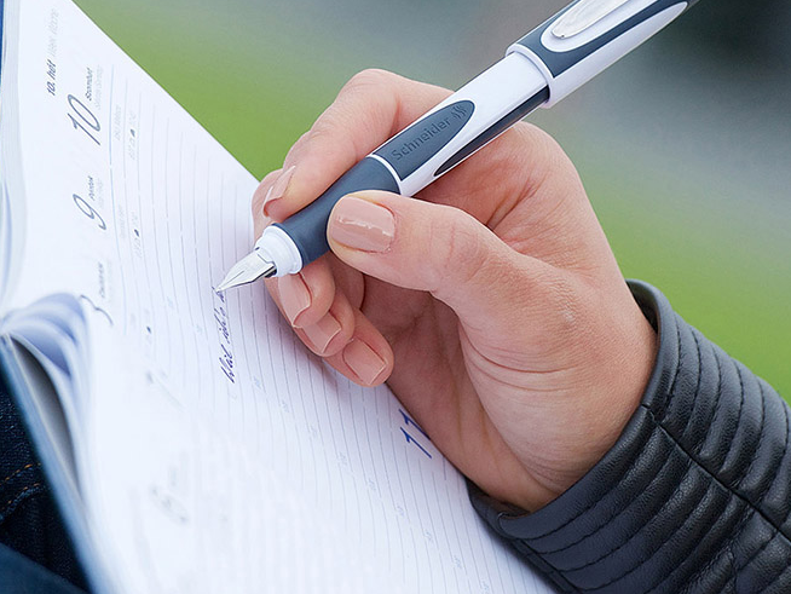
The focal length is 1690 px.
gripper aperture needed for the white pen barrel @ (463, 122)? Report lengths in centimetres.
1.5 cm
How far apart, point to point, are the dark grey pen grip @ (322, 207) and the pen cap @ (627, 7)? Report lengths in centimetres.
9.4 cm
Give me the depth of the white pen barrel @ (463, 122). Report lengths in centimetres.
43.4 cm
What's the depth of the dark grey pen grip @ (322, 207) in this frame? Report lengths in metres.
0.426 m
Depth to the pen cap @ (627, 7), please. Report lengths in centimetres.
43.2 cm
